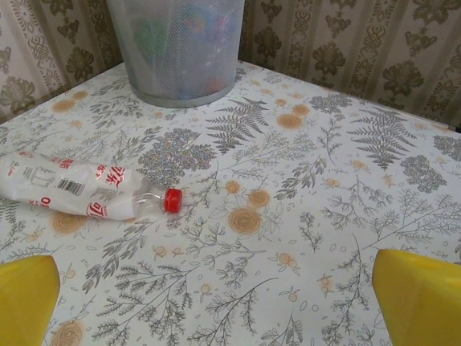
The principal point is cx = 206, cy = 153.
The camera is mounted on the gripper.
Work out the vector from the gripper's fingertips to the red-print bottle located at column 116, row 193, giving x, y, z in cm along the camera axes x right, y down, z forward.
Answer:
(-11.8, 1.6, 30.7)
